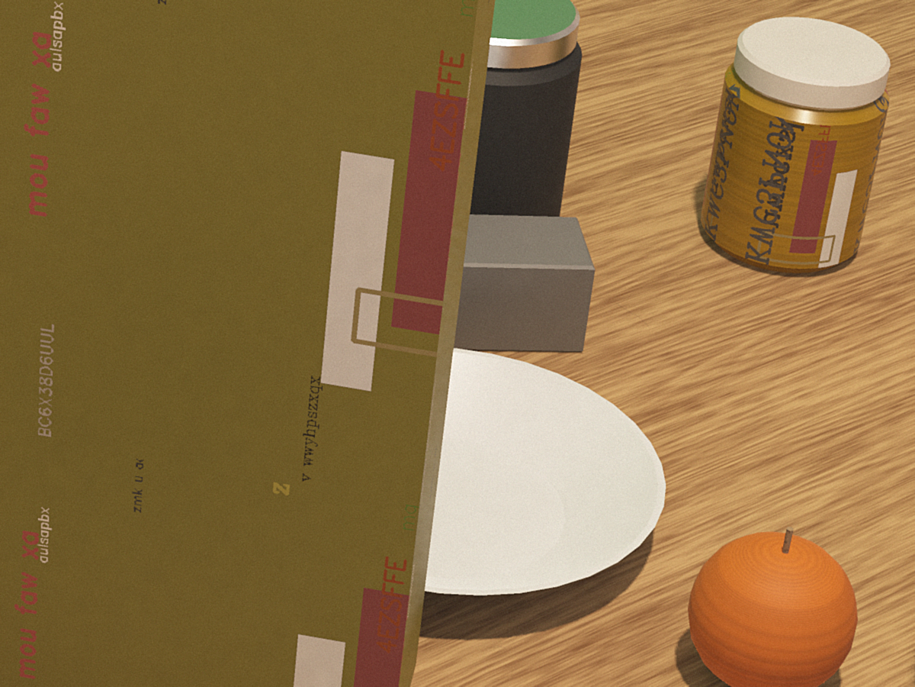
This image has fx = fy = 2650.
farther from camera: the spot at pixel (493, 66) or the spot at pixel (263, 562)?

The spot at pixel (493, 66)

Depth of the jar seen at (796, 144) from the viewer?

120.3 cm

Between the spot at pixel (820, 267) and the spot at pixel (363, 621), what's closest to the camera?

The spot at pixel (363, 621)

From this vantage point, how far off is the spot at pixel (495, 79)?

117.3 cm

